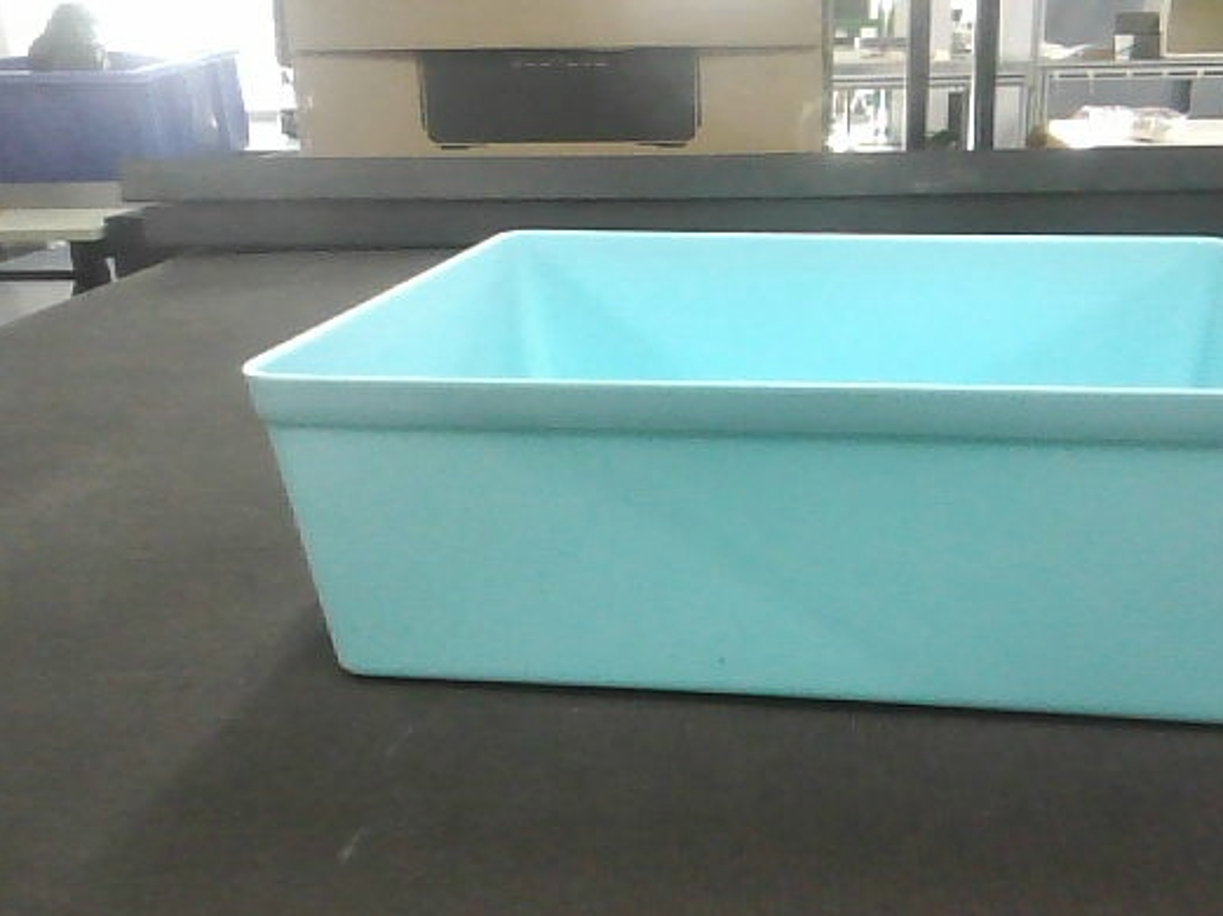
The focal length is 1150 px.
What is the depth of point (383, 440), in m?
0.32
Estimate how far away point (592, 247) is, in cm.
52.9
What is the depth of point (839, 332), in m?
0.52
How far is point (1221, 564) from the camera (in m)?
0.31
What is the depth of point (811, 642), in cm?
33.5
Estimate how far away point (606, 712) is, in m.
0.35
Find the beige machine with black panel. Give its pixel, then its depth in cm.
(367, 76), 104.9 cm
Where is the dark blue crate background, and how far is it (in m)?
(50, 123), 1.744 m
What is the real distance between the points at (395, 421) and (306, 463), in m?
0.03
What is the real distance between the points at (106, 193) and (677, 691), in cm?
175.5
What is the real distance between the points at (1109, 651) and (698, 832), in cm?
12.5
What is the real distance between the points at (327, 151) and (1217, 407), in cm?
99.1
